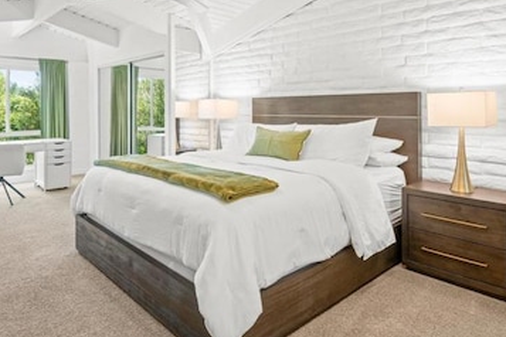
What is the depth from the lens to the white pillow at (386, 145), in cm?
342.4
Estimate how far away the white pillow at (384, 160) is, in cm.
331.2
